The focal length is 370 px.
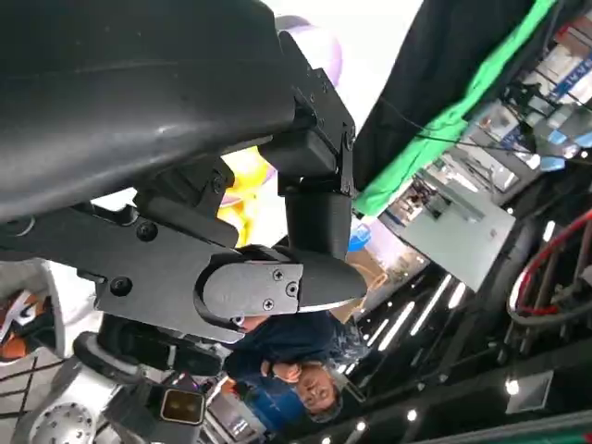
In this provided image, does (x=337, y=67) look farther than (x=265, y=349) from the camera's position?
No

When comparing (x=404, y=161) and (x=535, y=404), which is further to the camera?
(x=535, y=404)

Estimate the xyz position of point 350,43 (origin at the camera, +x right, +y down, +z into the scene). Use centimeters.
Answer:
(5.6, -20.6, 41.3)

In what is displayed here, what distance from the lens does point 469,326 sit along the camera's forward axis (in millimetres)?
3920

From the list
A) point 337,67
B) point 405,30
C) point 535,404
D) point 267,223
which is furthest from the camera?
point 535,404

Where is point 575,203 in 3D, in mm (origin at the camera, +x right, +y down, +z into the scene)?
(3324, -237, 4358)

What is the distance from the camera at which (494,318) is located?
3946 mm

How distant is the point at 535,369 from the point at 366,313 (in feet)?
9.753

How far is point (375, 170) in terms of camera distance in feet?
3.401

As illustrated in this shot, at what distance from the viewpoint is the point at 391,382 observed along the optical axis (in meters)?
4.539

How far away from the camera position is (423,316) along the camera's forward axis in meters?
4.602

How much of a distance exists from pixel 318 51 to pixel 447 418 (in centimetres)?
399.4

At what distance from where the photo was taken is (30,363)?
159.3 centimetres

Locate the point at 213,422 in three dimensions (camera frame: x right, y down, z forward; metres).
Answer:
(-1.131, 2.574, 4.660)

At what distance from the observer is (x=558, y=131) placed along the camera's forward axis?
105.0 centimetres

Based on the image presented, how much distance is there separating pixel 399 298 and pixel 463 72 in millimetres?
5012

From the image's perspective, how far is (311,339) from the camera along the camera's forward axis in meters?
1.548

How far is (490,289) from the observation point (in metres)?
4.220

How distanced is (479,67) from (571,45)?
14.043 ft

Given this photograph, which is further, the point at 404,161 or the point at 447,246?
the point at 447,246

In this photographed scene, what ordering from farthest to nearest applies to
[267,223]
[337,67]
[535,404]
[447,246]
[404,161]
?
1. [535,404]
2. [447,246]
3. [404,161]
4. [267,223]
5. [337,67]

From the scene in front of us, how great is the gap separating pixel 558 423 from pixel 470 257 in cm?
165.0

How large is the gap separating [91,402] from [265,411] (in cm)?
507.5
